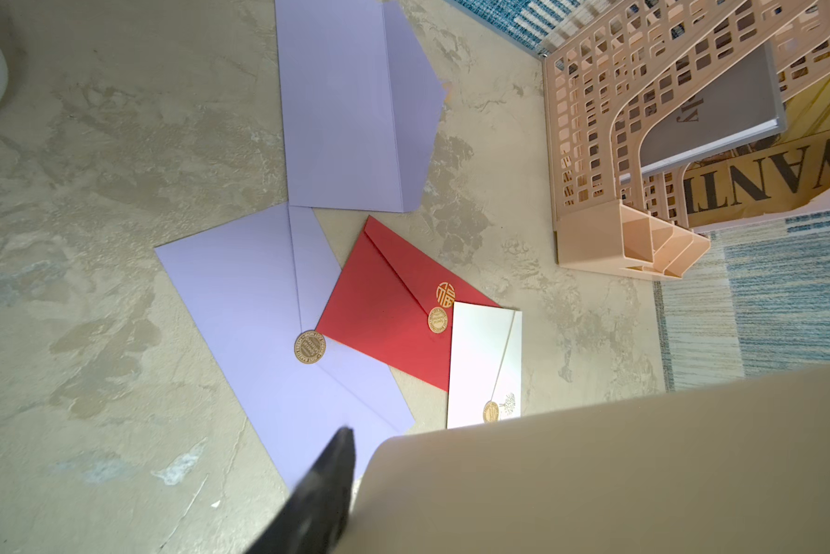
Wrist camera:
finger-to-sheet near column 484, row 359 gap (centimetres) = 26.8
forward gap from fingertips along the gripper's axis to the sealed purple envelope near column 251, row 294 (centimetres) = 13.8
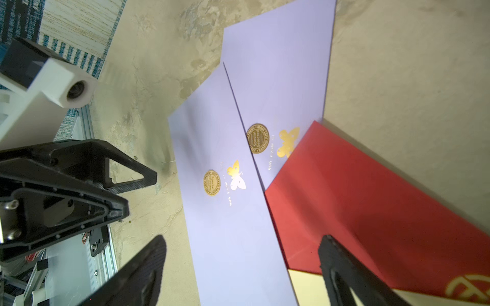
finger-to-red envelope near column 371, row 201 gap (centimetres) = 8.2
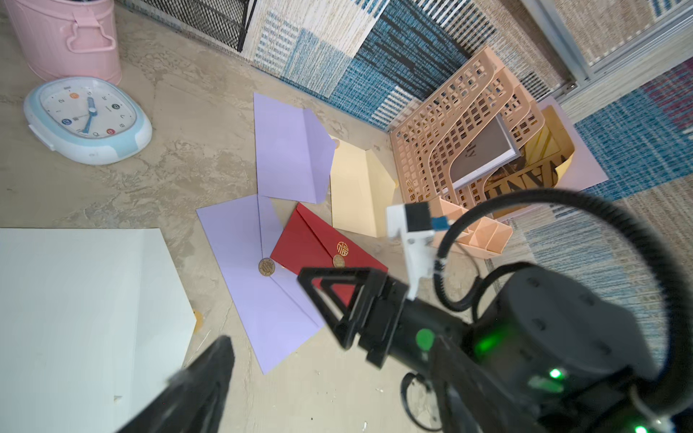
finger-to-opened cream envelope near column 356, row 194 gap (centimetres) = 43.5
